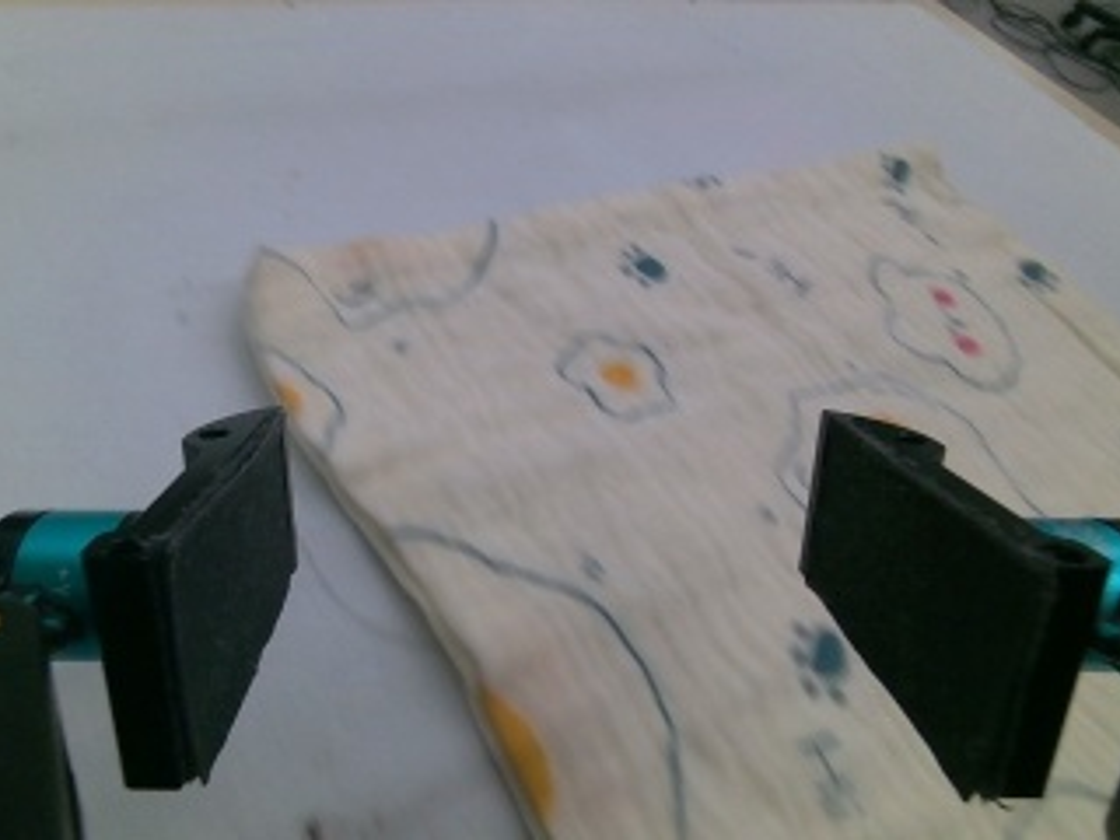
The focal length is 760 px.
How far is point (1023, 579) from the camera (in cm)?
6.6
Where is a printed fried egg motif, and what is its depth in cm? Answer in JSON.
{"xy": [946, 327], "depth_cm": 25.1}
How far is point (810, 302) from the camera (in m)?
0.240
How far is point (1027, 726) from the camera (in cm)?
6.6
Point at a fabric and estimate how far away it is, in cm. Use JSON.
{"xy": [554, 376], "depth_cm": 19.2}
